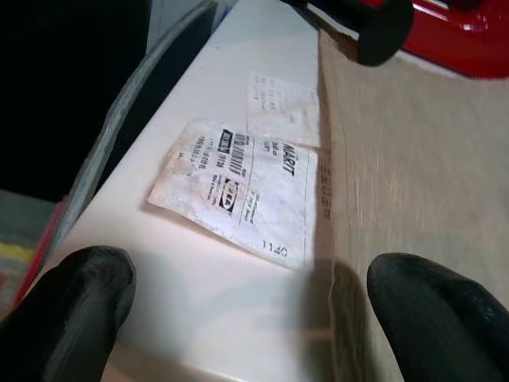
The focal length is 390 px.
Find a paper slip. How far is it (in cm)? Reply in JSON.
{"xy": [243, 185], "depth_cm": 13.8}
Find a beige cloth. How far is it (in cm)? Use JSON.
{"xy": [426, 144], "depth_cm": 20.2}
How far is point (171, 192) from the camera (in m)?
0.129
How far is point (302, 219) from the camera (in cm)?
13.8
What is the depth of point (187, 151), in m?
0.142
